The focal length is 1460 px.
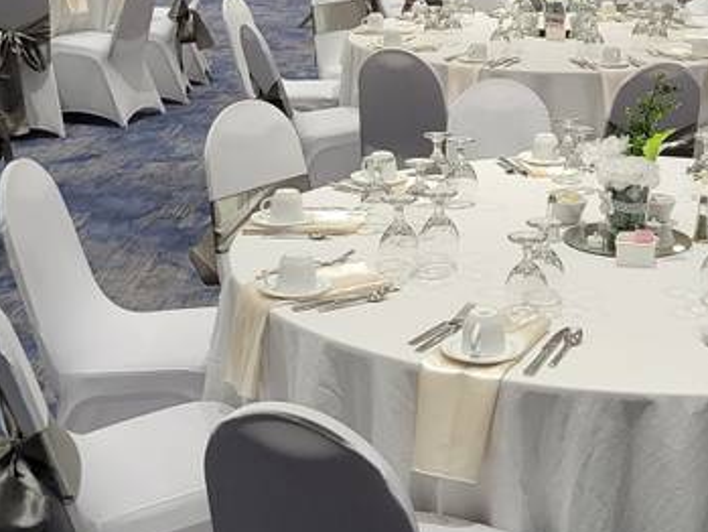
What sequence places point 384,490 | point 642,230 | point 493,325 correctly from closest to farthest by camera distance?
point 384,490
point 493,325
point 642,230

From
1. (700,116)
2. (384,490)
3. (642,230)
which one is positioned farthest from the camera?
(700,116)

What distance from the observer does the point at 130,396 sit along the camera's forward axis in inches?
146

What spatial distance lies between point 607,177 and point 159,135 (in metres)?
5.60

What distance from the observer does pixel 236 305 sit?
10.7 ft

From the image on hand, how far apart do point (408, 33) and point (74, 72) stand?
2771 mm

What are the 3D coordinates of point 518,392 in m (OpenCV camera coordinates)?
(0.31, 0.23, 2.72)

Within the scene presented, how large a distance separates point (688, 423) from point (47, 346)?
5.35ft

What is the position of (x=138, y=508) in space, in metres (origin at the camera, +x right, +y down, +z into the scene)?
(-0.42, 0.48, 3.05)

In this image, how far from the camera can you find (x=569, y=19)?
694 cm

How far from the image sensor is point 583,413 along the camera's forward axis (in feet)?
8.79

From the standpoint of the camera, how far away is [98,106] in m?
8.95

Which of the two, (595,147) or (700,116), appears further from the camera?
(700,116)

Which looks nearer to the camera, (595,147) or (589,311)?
(589,311)

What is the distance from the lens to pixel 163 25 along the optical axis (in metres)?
9.57

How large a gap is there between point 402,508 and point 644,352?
85cm

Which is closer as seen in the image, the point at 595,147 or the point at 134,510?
the point at 134,510

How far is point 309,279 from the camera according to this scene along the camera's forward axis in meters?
3.19

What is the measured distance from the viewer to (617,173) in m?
3.42

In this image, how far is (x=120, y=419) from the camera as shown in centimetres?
377

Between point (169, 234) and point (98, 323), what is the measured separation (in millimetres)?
2917

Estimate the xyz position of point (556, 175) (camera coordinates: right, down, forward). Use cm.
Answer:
(59, -26, 419)

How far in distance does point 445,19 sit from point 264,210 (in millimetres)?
3597
